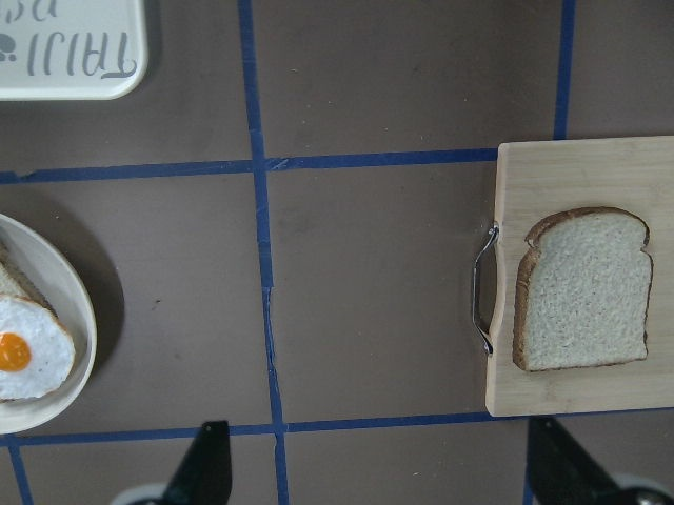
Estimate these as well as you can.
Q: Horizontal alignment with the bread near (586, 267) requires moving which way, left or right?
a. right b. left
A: a
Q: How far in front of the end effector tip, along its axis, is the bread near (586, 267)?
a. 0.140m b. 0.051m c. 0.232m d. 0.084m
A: c
